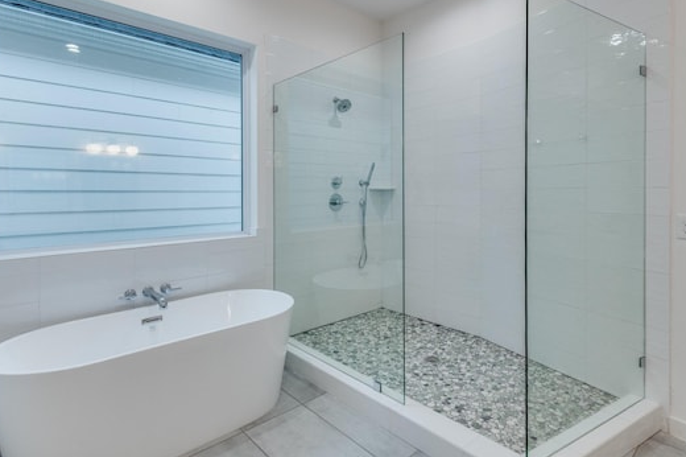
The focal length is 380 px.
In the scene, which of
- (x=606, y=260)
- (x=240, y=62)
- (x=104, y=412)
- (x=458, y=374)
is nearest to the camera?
(x=104, y=412)

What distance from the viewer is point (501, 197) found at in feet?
8.81

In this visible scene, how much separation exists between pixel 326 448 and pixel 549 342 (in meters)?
1.27

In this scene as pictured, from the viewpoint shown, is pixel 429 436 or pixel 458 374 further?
pixel 458 374

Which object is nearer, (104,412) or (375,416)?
(104,412)

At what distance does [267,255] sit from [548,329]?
6.38ft

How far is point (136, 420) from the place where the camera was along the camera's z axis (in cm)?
173

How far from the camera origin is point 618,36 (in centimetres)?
187

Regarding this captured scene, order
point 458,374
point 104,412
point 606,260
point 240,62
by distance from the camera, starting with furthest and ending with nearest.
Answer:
point 240,62 > point 458,374 > point 606,260 > point 104,412

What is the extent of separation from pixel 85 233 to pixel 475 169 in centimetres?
262

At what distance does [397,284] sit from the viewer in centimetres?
232

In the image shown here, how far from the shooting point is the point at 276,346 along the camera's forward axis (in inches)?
84.6

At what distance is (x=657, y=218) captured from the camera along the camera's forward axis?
6.03ft

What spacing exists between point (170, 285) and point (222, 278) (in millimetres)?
343

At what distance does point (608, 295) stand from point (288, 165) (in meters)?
2.22

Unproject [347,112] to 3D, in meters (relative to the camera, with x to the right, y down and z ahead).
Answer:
(0.04, -0.82, 2.67)

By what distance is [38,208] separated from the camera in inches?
87.7

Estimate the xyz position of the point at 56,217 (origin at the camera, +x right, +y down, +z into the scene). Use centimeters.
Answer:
(-162, -7, 228)

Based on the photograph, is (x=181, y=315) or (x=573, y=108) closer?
(x=573, y=108)

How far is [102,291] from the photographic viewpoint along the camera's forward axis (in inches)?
89.9

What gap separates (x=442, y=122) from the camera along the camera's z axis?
9.97 feet

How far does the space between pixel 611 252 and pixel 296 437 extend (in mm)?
1902

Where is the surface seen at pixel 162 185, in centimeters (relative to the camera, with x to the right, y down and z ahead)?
(-120, -30, 264)
